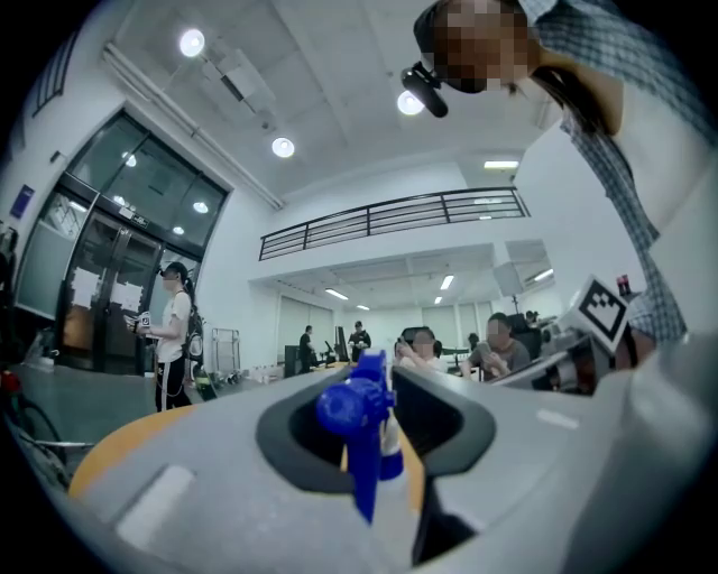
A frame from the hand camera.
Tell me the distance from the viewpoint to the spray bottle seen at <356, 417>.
roughly 2.4 inches
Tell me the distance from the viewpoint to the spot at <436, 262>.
roughly 112.9 inches
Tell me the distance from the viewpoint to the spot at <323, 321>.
roughly 207.3 inches
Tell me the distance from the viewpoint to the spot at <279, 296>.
roughly 149.5 inches
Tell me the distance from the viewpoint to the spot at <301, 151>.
roughly 116.2 inches
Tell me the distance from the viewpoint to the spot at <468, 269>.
roughly 120.8 inches
